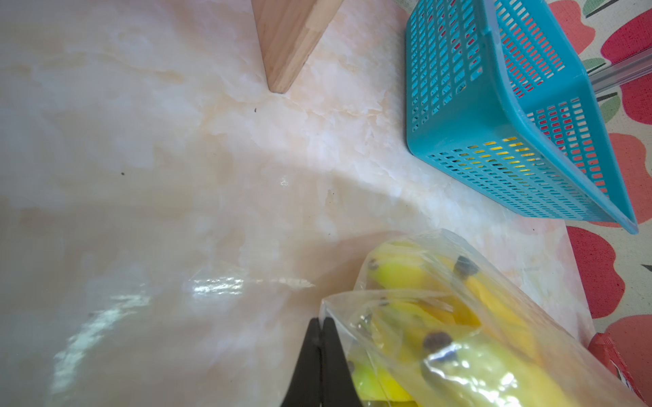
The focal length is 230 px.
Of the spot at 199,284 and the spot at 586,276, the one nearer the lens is the spot at 199,284.
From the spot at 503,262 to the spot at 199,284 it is 36.3 centimetres.
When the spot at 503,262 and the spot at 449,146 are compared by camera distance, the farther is the spot at 503,262.
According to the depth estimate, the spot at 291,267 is 15.4 centimetres from the camera.
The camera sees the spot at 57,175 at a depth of 10.6 centimetres.
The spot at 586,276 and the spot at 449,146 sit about 57.5 centimetres from each other.
